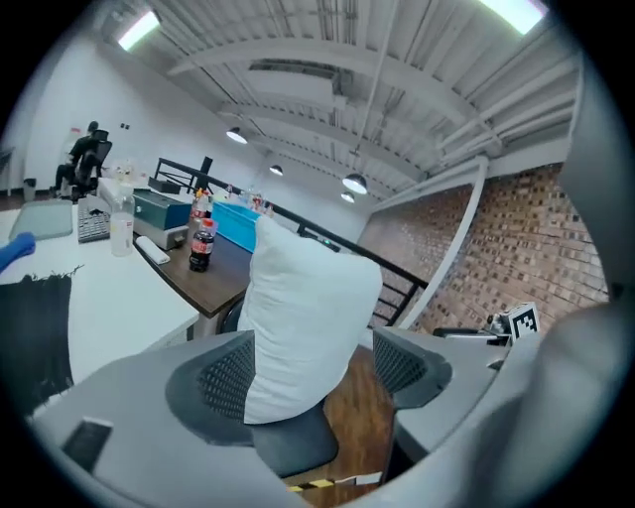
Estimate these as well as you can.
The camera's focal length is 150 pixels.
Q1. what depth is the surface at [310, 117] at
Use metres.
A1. 2.655

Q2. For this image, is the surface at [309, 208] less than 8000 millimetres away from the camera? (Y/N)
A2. Y

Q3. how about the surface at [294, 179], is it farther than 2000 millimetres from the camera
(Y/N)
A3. Y

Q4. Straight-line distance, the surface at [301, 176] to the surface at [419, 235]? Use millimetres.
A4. 4640

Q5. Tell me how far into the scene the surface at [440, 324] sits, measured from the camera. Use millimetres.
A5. 1118

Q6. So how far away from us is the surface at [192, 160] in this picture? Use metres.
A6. 3.089

